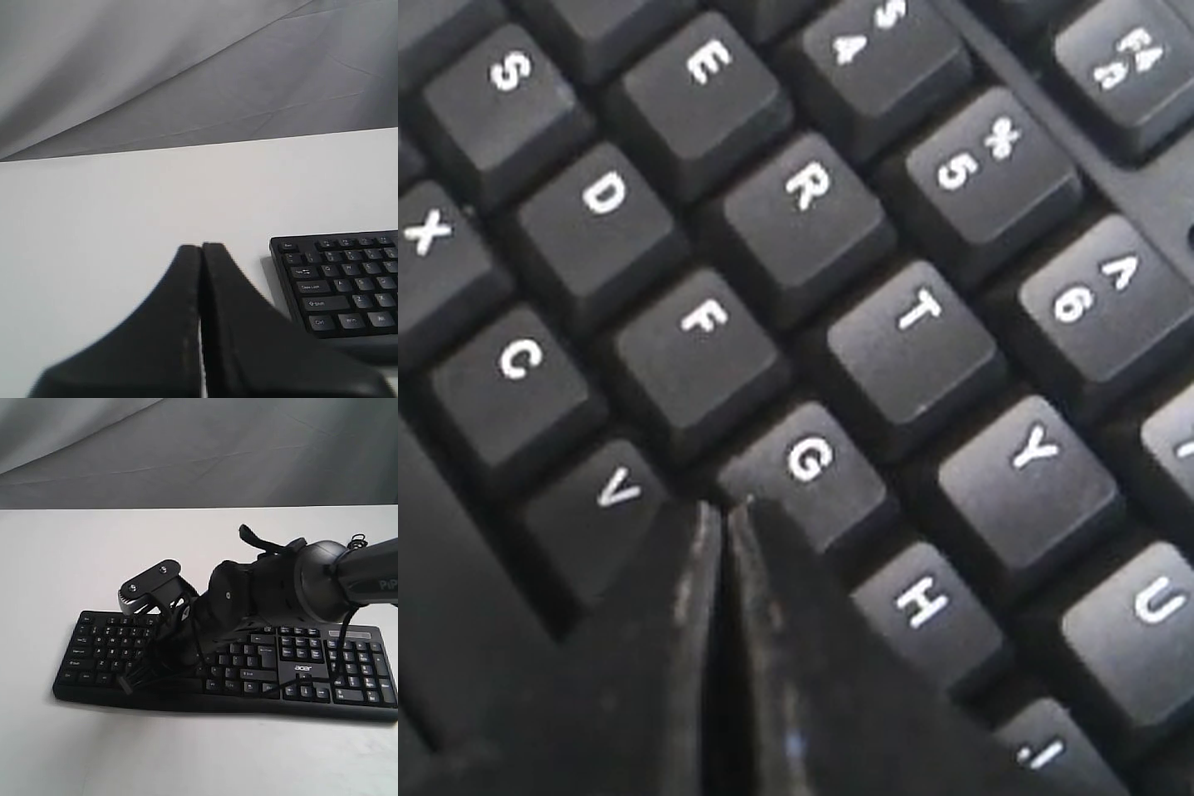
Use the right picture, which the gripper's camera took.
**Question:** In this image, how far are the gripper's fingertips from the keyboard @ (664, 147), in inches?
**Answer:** 2.2 inches.

